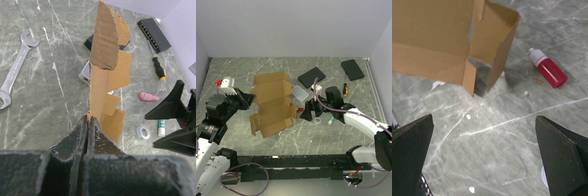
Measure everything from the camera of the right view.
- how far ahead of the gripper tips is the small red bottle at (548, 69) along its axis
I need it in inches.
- 3.0 in.
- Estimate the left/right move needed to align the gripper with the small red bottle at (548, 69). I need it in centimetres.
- Right by 7.2 cm.
